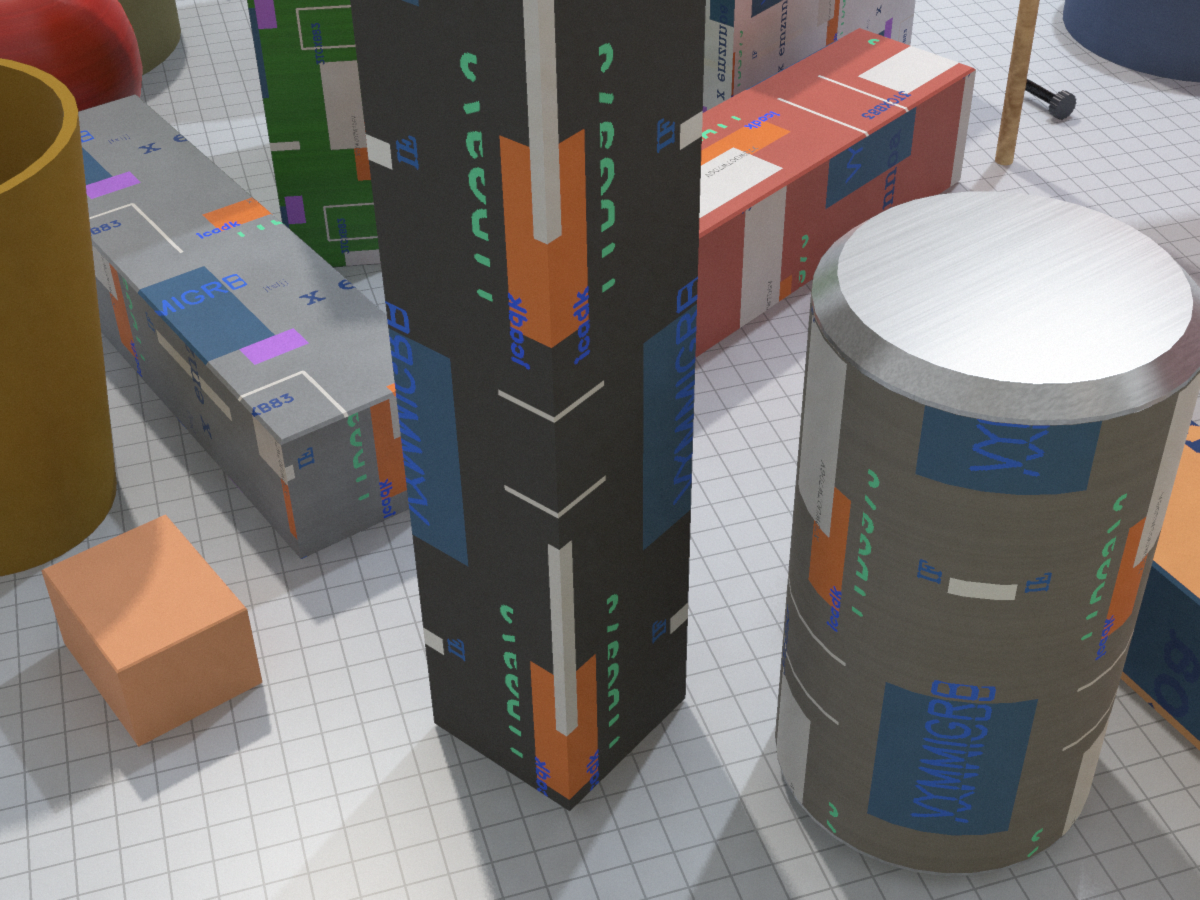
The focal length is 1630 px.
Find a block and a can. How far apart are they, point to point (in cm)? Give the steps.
Block: pixel (153, 628), depth ≈ 34.8 cm
Can: pixel (975, 519), depth ≈ 26.3 cm
Gap across the image ≈ 15.8 cm
Depth gap = 34.8 - 26.3 = 8.5 cm
Distance = √(gap across the image² + depth gap²) = √(15.8² + 8.5²) = 17.9 cm
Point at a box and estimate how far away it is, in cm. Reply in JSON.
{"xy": [242, 331], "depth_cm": 41.1}
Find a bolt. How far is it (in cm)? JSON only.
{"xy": [1056, 101], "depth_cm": 56.5}
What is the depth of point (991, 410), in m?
0.250
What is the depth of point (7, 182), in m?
0.336
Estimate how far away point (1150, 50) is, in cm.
59.1
